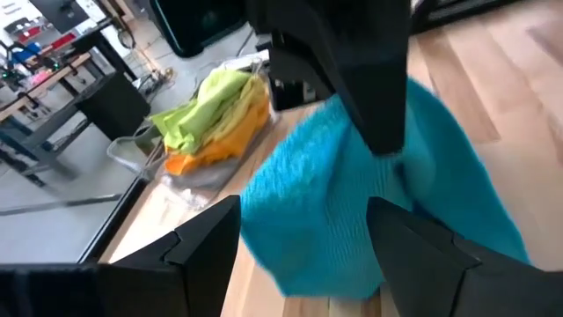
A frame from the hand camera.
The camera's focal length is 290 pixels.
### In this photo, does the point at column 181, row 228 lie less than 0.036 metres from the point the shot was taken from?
No

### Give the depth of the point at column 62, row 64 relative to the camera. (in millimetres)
3385 millimetres

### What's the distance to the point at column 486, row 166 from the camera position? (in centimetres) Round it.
28 centimetres

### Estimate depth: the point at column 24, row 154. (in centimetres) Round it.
312 centimetres

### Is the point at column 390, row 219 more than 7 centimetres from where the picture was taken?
Yes

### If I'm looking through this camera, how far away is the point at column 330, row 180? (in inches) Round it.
5 inches

